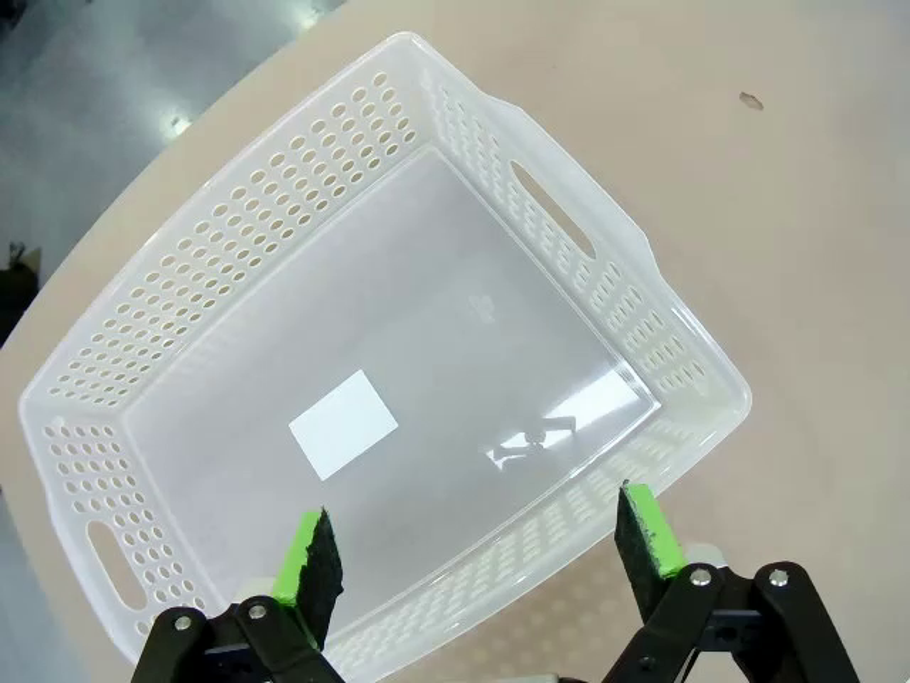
Operator: Is the white rectangular label more than 2 centimeters wide from edge to edge? Return JSON.
Robot: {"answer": true}
Operator: Toward the white perforated basket at <255, 214> in the image: is the white rectangular label moved up or down? Return JSON.
Robot: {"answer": "up"}
